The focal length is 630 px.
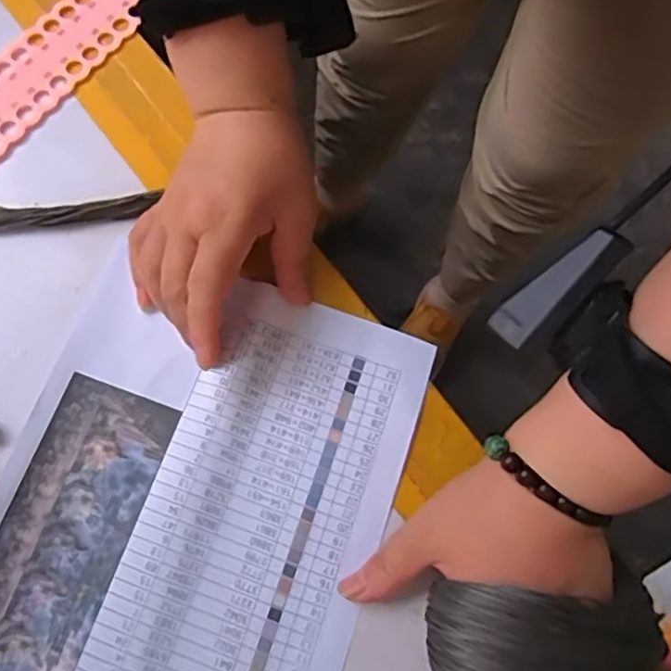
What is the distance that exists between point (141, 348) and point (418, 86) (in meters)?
0.540

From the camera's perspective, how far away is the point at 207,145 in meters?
0.347

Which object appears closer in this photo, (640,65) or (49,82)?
(49,82)

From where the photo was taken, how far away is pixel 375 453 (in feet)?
1.202

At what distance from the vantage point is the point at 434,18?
0.611 m

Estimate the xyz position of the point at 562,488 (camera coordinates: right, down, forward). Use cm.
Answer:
(10.5, 7.2, 30.9)

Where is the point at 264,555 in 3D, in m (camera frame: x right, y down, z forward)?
(-0.039, 0.120, 0.341)

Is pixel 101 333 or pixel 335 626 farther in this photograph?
pixel 101 333

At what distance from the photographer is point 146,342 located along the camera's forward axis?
1.217 ft

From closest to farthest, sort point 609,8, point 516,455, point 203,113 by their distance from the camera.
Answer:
point 516,455 → point 203,113 → point 609,8

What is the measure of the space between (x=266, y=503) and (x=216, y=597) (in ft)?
0.181

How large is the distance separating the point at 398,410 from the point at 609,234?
0.476ft

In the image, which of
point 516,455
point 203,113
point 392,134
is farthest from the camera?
point 392,134

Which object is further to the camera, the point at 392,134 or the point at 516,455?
the point at 392,134

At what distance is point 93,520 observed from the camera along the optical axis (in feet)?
1.107

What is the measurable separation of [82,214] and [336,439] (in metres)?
0.208

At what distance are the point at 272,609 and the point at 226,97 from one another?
27.7 centimetres

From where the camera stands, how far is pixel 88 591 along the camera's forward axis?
1.070 feet

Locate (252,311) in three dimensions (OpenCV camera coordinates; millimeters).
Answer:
(-51, -14, 377)

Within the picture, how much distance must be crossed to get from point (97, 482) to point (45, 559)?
48mm

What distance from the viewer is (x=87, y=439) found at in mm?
349

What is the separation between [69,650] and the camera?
0.317m

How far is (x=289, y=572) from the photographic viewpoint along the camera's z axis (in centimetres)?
34.1
